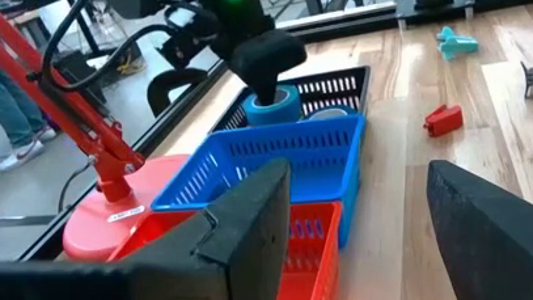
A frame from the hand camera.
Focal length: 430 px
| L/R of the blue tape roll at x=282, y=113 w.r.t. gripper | left |
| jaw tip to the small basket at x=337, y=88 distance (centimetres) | 37.6 |
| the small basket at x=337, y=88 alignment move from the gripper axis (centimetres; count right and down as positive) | [0.3, 8.3] |
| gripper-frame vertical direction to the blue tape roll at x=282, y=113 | down |
